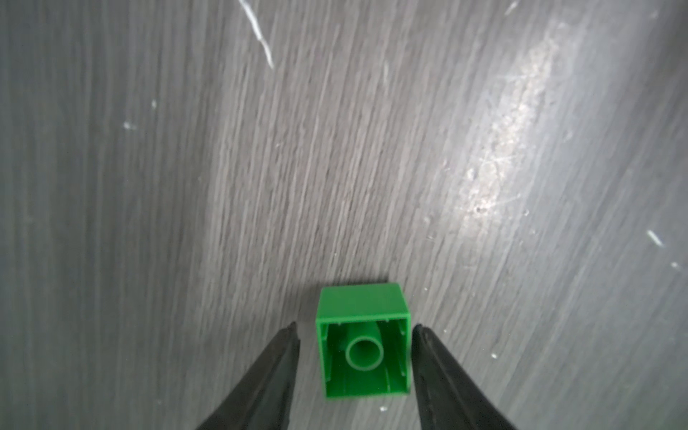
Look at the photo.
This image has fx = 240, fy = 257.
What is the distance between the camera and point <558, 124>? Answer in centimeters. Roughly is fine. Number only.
9
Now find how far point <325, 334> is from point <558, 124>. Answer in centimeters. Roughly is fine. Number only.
11
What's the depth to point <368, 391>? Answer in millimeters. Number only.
88
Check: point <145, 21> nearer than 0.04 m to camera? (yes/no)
no
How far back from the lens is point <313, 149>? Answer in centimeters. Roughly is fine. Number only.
9
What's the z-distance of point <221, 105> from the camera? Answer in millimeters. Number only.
85
